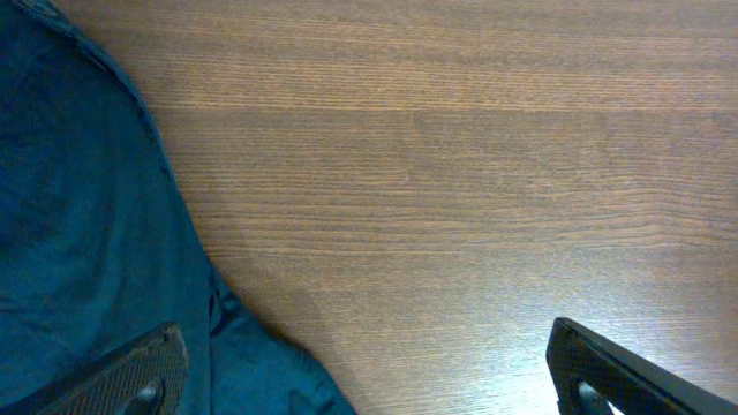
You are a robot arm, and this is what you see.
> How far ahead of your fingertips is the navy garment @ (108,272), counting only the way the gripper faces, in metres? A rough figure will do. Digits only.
0.12
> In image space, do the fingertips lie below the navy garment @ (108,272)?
yes
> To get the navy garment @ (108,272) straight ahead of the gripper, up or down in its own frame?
down
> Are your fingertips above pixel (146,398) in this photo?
yes
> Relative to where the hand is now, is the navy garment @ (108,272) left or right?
left
